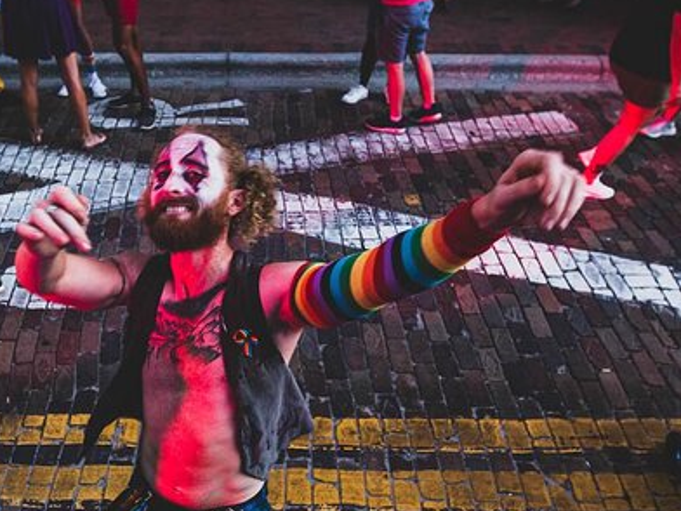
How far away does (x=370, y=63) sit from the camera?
766 cm

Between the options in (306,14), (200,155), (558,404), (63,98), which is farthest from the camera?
(306,14)

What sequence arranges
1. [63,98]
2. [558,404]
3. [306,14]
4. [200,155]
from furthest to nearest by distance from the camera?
[306,14] → [63,98] → [558,404] → [200,155]

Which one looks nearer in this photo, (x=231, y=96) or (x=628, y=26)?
(x=628, y=26)

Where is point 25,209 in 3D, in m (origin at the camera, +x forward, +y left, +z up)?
(5.66, 2.72, 0.41)

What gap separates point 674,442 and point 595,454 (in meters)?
0.40

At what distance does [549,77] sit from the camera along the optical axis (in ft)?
28.2

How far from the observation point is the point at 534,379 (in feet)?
14.7

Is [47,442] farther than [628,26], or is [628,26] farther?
[628,26]

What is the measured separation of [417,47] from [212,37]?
296 centimetres

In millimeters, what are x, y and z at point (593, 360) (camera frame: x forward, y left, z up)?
(4690, -1564, -693)

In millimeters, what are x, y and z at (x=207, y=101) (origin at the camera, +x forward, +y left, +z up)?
(7627, 1475, 1659)

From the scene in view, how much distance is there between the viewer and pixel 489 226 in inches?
71.4

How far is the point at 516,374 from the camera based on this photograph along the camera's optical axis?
4.51 metres

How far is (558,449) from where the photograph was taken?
402 cm

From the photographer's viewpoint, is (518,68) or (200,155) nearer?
(200,155)

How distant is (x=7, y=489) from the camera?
3.29 meters

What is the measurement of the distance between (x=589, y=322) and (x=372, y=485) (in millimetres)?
2142

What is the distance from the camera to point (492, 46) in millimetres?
8988

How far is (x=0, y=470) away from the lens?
339cm

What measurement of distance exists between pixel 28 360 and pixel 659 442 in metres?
3.79

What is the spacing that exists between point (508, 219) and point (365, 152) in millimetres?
5179

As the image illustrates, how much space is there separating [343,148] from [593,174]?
218cm
